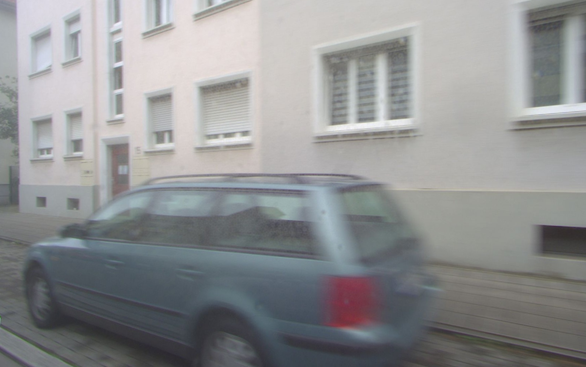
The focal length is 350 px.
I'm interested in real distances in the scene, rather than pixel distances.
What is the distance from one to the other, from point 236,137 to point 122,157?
5.93m

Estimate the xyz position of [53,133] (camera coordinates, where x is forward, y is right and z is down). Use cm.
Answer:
(1342, -879, -175)

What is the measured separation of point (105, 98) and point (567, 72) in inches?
466

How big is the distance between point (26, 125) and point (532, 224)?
1714 cm

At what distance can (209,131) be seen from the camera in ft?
28.9

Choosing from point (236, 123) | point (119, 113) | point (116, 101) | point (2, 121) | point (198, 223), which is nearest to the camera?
point (198, 223)

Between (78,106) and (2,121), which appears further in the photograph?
(2,121)

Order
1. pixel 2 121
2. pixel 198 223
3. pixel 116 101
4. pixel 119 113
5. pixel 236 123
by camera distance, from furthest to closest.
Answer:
1. pixel 2 121
2. pixel 119 113
3. pixel 116 101
4. pixel 236 123
5. pixel 198 223

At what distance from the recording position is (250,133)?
8.14 m

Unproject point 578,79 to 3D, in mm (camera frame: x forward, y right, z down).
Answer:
(4358, 3699, -1296)

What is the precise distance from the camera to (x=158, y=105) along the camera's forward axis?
9927mm

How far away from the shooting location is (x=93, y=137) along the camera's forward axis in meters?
11.6

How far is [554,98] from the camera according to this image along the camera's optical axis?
4557 millimetres

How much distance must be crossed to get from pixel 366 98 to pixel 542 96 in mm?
2604

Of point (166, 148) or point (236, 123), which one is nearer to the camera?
point (236, 123)

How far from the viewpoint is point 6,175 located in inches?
772

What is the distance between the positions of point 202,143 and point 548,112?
7100mm

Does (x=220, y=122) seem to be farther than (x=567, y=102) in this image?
Yes

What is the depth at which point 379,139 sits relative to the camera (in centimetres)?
569

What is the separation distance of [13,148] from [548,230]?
24.1 meters

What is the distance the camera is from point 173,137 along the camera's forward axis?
917 cm

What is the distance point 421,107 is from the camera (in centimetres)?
531

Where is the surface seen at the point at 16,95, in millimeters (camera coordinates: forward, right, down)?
(16767, -12643, -3878)
